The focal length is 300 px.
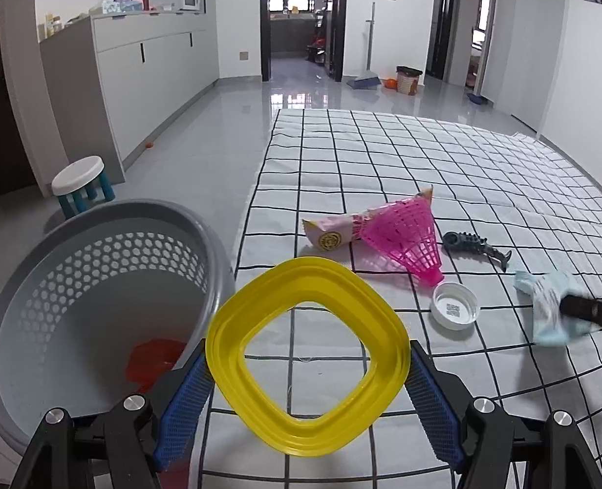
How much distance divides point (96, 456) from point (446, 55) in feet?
17.02

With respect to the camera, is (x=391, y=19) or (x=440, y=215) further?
(x=391, y=19)

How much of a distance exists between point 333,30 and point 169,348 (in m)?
3.27

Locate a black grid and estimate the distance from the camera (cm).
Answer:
(407, 174), 36.6 cm

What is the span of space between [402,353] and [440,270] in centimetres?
14.4

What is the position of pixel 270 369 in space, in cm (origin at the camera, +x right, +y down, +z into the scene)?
(-1.9, 7.7, 17.4)

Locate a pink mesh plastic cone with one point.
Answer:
(407, 237)

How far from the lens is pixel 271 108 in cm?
205.5

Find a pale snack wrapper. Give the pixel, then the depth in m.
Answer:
(334, 235), 0.241 m

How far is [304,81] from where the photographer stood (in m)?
2.84

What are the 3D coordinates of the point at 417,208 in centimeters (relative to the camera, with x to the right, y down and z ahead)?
(9.8, -3.1, 23.9)

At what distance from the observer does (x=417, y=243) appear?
0.781ft

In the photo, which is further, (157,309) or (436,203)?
(157,309)

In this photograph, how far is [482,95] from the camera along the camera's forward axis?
299.9 centimetres

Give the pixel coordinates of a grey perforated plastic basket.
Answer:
(36, 291)

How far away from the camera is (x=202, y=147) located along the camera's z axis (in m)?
1.52

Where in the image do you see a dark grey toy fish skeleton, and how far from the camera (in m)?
(473, 247), 0.257 m

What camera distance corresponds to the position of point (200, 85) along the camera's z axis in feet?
7.43

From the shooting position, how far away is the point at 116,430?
2.16 inches

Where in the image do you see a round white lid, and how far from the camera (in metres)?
(455, 311), 0.207 metres

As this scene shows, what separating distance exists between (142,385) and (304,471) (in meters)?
0.31

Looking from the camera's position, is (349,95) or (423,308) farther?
(349,95)

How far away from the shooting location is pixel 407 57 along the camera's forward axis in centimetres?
258.2
